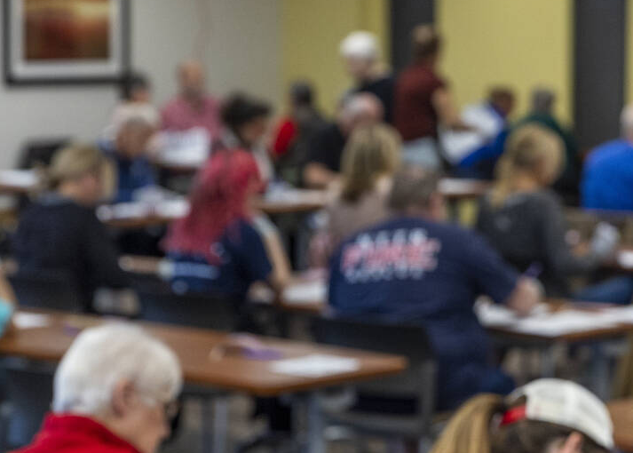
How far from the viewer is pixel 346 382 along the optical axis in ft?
31.1

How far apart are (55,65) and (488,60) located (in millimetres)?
3749

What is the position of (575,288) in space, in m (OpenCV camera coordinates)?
(1.31, 0.31, 15.89)

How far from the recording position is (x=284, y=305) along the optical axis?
1235 centimetres

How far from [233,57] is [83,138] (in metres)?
2.57

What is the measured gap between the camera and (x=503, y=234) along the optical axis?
1349 centimetres

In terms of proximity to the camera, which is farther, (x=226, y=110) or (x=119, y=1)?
(x=119, y=1)

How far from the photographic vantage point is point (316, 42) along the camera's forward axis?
2936 centimetres

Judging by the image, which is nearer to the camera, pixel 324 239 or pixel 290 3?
pixel 324 239

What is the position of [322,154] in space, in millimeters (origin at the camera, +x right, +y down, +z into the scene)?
(38, -434, 19067)

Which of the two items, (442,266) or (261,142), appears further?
(261,142)

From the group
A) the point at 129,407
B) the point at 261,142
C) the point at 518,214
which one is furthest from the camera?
the point at 261,142

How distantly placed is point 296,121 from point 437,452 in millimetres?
19481

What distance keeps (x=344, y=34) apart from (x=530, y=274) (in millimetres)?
15651

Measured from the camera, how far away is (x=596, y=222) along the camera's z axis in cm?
1523

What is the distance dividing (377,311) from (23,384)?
197 centimetres

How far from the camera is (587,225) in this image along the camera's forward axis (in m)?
15.2

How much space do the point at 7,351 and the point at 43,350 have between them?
0.18 metres

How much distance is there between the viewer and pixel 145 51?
2761 centimetres

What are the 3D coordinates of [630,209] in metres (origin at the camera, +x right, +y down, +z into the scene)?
(1.64, -0.09, 16.39)

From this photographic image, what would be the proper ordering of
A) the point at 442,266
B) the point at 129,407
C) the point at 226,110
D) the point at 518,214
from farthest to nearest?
the point at 226,110, the point at 518,214, the point at 442,266, the point at 129,407

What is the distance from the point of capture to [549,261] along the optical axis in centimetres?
1343

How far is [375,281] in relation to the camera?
421 inches
